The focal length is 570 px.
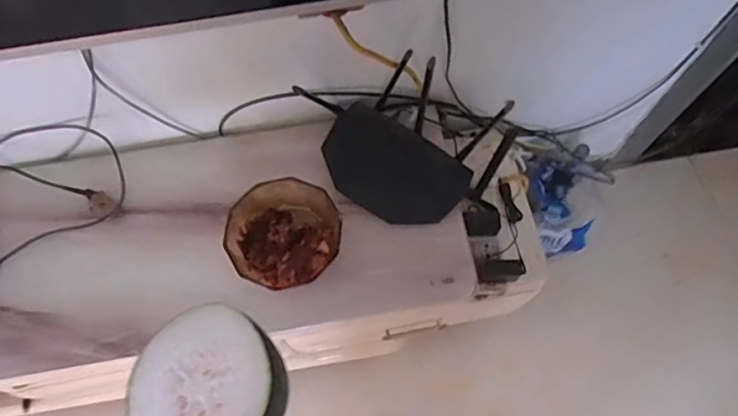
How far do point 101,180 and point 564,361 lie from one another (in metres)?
1.08

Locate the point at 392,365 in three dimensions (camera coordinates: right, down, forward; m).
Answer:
(0.051, 0.351, 1.263)

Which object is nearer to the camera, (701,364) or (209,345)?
(209,345)

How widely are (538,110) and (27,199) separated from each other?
39.64 inches

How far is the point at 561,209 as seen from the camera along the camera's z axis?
1.13 m

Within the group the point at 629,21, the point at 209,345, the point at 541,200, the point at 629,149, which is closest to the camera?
the point at 209,345

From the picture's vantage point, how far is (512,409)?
51.16 inches

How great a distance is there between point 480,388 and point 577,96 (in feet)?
2.25

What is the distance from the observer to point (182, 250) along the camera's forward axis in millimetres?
862

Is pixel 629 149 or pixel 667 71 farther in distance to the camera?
pixel 629 149

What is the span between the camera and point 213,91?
0.86 metres

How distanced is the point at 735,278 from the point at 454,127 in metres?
0.87

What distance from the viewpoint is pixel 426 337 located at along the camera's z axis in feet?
4.28

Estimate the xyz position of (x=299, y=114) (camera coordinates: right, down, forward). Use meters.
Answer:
(-0.112, -0.152, 0.917)

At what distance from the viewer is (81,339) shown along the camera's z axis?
2.767ft

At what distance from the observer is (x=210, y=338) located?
55.3 cm

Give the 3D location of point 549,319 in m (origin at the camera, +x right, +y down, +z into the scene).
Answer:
(0.437, 0.271, 1.369)

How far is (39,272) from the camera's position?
85.2 cm

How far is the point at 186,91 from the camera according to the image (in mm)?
847

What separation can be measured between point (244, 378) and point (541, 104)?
0.97 m

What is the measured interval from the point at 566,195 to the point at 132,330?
829 mm

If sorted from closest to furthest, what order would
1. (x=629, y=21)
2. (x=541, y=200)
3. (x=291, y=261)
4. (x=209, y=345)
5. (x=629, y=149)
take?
1. (x=209, y=345)
2. (x=291, y=261)
3. (x=629, y=21)
4. (x=541, y=200)
5. (x=629, y=149)

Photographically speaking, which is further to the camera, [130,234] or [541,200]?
[541,200]
